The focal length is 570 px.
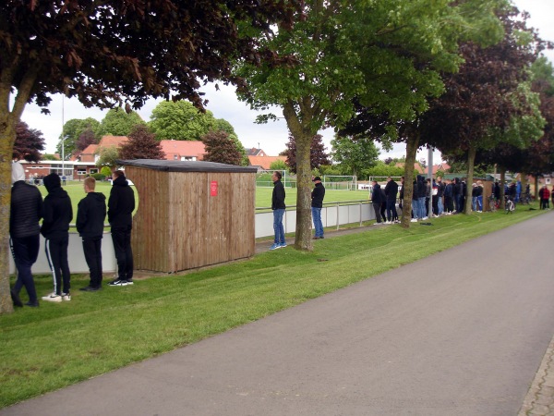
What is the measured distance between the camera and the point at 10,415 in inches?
167

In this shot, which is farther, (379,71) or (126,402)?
(379,71)

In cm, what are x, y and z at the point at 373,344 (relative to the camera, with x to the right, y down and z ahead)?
(104, 146, 618)

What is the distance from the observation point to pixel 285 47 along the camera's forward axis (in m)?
12.6

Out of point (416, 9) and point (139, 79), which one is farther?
point (416, 9)

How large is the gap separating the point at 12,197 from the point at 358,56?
8.51 meters

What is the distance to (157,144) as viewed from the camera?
247ft

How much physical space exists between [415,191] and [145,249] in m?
16.1

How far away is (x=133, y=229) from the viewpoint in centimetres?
1124

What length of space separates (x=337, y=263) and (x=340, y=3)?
604cm

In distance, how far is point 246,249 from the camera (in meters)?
13.3

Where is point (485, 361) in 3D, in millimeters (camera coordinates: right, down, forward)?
(2041, 1507, 5637)

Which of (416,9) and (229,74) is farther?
(416,9)

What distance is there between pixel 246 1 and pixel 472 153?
25.3m

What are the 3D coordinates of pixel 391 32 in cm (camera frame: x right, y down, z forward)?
(278, -427, 1402)

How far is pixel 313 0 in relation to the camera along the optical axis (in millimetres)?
13266

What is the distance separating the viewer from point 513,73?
24.4m

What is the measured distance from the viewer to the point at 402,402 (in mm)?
4566

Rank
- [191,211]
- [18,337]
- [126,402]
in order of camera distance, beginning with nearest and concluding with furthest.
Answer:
[126,402]
[18,337]
[191,211]

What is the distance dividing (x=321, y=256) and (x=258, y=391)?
10.1 meters

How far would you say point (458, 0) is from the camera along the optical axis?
57.9 ft

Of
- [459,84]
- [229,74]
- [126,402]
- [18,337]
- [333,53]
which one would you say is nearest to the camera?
[126,402]

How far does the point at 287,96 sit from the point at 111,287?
18.9 feet
